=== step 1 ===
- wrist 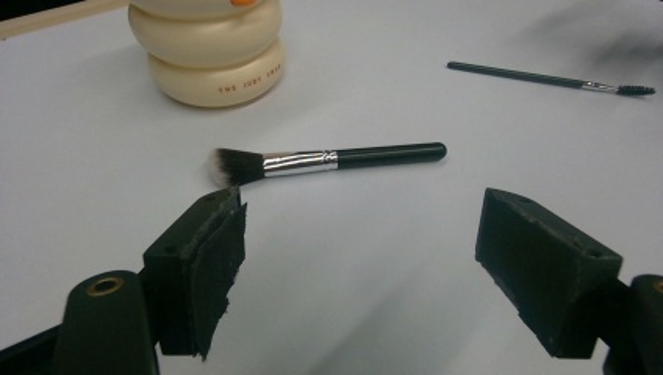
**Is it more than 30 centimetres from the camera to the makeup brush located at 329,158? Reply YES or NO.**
NO.

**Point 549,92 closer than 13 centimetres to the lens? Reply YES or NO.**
NO.

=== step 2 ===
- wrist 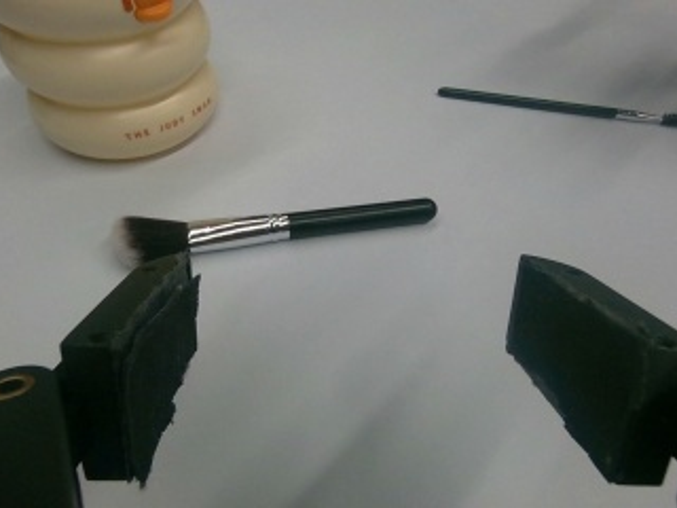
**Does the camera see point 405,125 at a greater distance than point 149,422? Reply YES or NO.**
YES.

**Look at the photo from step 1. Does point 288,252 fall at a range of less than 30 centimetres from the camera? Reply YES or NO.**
YES.

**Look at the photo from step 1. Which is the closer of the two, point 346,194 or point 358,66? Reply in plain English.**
Point 346,194 is closer.

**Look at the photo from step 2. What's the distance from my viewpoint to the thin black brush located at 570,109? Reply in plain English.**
That's 30.8 centimetres.

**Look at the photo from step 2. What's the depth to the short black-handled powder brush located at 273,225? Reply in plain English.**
That's 21.4 centimetres.

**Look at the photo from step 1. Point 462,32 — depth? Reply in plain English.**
Depth: 35.0 centimetres.

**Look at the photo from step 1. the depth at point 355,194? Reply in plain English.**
It's about 21.0 centimetres away.

